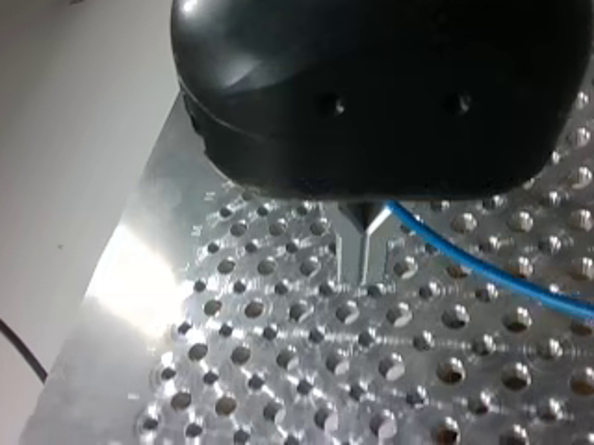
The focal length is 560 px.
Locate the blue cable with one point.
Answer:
(552, 299)

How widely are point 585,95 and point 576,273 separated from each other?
83mm

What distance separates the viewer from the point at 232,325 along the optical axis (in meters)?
0.230

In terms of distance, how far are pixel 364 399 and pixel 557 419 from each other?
0.199 feet

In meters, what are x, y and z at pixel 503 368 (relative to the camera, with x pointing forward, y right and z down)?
(0.181, 0.067, 0.047)

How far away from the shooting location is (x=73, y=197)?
151.3cm

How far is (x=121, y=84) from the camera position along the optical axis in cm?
173.5

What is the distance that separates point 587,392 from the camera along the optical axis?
0.168 metres

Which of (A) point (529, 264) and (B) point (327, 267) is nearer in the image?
(A) point (529, 264)

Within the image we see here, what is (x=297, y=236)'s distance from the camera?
0.801 ft

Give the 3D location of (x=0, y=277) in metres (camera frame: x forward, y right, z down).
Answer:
(1.437, -0.737, 0.137)

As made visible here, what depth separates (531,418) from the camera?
170mm

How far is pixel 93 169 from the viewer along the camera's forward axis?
60.94 inches

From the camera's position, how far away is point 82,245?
1.397 metres

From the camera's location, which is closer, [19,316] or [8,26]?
[19,316]

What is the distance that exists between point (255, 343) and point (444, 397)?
76mm

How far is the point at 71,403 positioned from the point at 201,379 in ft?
0.196

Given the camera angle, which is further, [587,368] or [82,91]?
[82,91]
